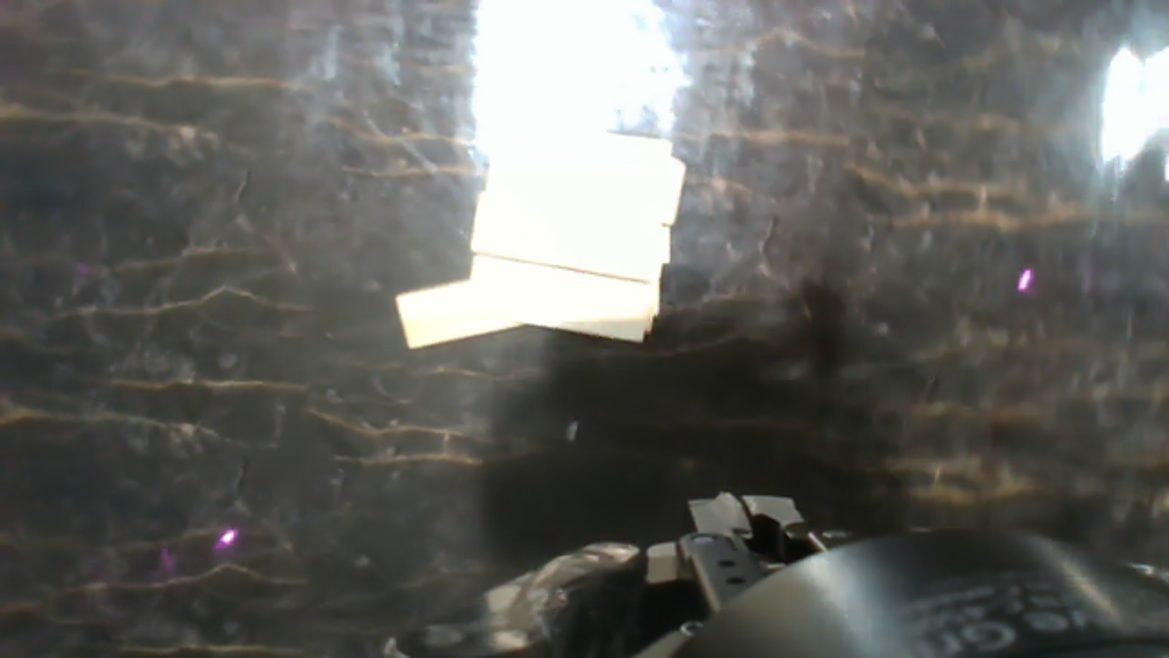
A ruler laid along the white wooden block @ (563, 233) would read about 8 cm.
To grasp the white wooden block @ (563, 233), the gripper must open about 3 cm.
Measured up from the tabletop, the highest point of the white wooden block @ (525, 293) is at 7 cm.
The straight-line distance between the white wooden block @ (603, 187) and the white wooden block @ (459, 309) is 9 cm.
